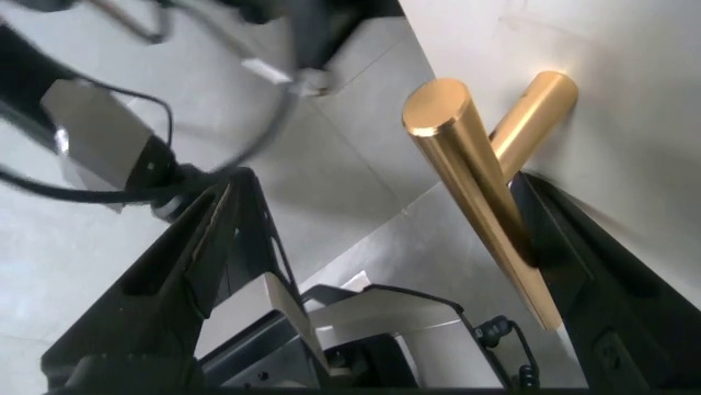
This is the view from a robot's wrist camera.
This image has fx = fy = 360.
Now determine: pixel (360, 271) or pixel (167, 133), which is farther from the camera?
Answer: pixel (360, 271)
From this vantage point, how far off is pixel (303, 156)? In mm, please. A rough figure will do. Number only.
Answer: 720
Depth to pixel (160, 31), please. In mm, please. A rough figure will do. Number only.
Answer: 512
Straight-line distance, pixel (303, 109) to pixel (179, 90)? In mm, please. A rough figure will do. Number only.
Answer: 205
Camera distance of pixel (179, 90)? In mm, please. A rough figure will do. Number only.
Answer: 577
